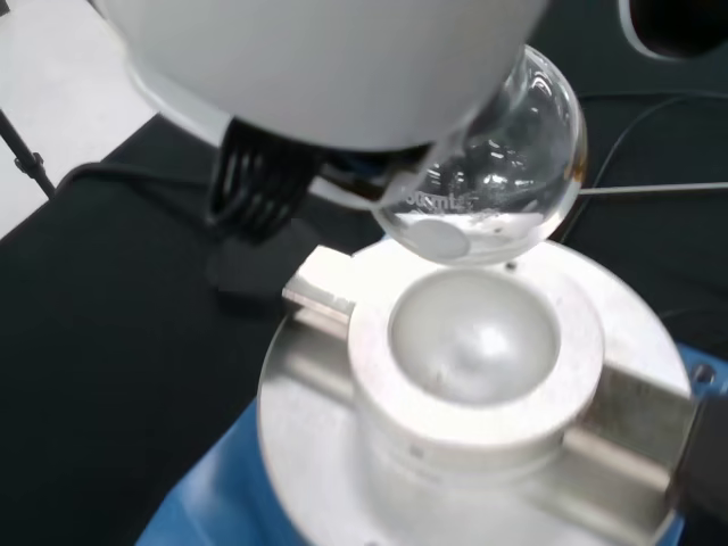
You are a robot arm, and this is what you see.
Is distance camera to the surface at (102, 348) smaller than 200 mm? no
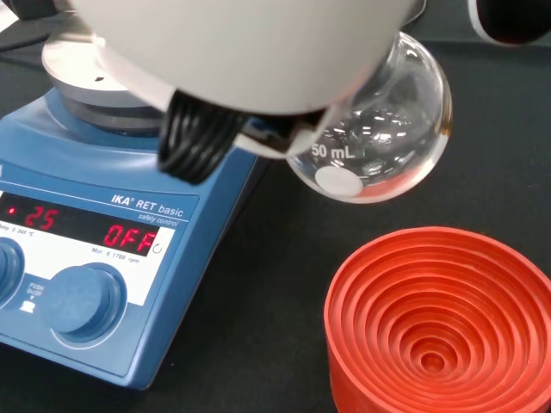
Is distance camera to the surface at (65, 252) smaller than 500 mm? yes
